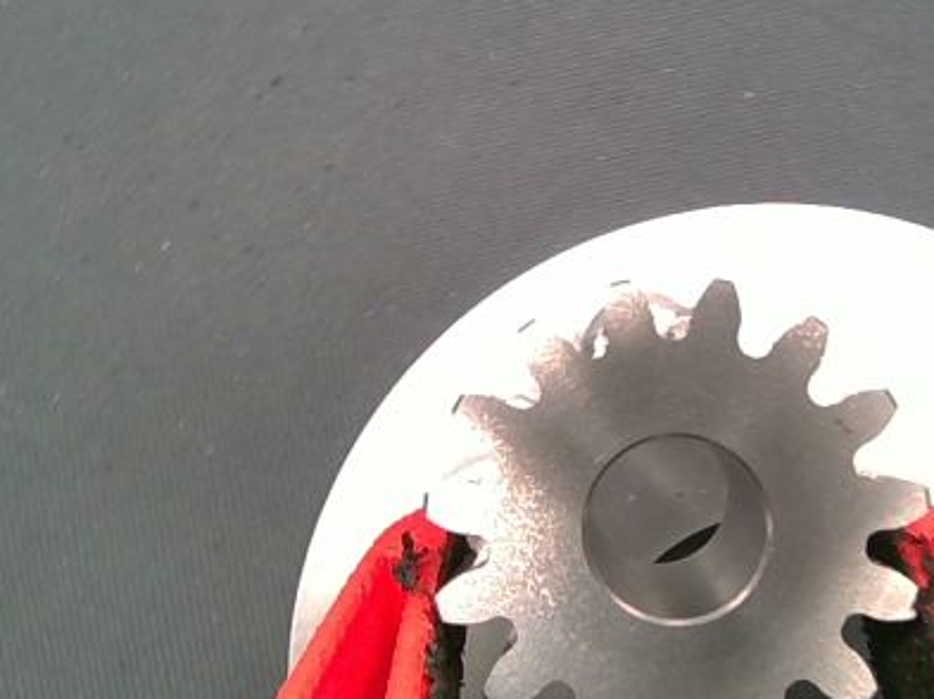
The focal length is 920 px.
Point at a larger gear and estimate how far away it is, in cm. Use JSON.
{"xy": [697, 638], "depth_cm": 7.5}
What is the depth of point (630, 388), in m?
0.077
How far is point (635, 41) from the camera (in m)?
0.136
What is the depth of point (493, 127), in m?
0.136
